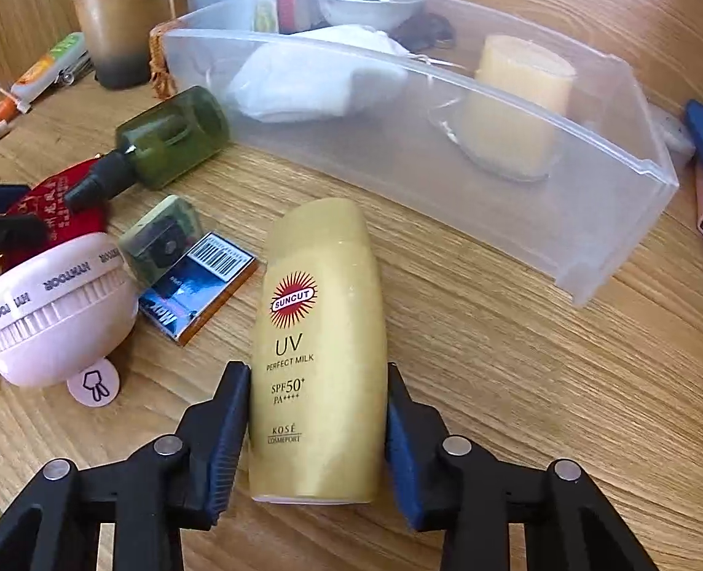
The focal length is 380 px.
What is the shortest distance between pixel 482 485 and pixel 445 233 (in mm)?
128

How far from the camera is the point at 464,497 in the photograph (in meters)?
0.063

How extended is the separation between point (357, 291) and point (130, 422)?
0.309 ft

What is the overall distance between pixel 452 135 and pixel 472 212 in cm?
3.9

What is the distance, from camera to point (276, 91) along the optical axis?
162mm

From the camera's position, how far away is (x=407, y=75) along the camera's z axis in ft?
0.401

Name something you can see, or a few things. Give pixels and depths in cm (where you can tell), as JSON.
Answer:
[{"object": "yellow sunscreen bottle", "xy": [321, 351], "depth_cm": 9.9}, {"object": "clear plastic bin", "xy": [437, 131]}, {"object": "small blue box", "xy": [197, 291], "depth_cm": 14.0}, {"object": "pink round jar", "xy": [50, 315], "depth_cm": 8.5}, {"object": "mahjong tile", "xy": [158, 241], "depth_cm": 13.6}]

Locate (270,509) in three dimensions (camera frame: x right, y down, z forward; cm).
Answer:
(-2.4, 7.2, 10.4)

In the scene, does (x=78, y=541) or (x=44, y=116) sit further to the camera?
(x=44, y=116)

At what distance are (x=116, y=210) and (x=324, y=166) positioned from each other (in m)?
0.116

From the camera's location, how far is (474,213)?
0.160 metres

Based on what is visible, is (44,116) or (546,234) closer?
(546,234)

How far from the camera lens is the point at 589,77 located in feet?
0.643

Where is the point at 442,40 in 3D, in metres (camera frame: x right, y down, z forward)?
(0.073, -0.182, 0.236)

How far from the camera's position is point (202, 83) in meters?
0.175

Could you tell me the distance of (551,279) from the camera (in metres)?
0.163

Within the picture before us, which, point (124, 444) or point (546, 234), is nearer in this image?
point (124, 444)

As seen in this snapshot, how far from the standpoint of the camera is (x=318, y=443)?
8.7cm
